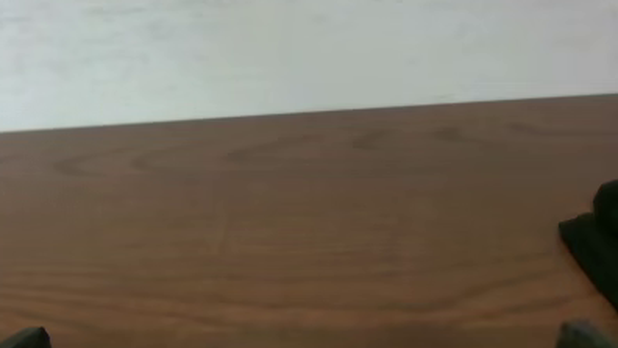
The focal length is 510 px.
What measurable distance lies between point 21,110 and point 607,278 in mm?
644

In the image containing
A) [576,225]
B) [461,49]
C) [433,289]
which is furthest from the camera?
[461,49]

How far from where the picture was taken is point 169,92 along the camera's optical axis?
1.962 feet

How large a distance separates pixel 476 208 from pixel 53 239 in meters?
0.355

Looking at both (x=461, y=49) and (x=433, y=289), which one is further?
(x=461, y=49)

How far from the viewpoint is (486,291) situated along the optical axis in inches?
13.01

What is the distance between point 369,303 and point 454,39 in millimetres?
333

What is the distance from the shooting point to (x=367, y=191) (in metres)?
0.445

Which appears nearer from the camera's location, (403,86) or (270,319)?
(270,319)

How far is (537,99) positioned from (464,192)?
0.212 metres

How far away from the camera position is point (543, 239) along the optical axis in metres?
0.369

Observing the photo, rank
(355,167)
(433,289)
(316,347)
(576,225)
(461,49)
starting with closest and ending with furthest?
(316,347)
(433,289)
(576,225)
(355,167)
(461,49)

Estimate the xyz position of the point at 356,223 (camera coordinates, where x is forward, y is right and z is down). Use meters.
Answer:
(0.404, 0.038, 0.040)

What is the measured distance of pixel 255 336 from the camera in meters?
0.315

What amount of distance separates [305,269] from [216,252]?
74 mm

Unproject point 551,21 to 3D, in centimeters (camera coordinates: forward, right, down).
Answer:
(52.8, 25.1, -15.8)

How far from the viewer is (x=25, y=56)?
58.8 cm

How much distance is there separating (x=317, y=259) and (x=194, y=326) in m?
0.100

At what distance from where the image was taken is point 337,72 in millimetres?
571

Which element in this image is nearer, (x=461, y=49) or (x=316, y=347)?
(x=316, y=347)

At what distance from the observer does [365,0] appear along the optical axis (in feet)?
1.739

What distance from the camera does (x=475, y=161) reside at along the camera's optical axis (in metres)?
0.469

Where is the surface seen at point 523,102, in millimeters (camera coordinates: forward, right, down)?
(565, 237, -79)
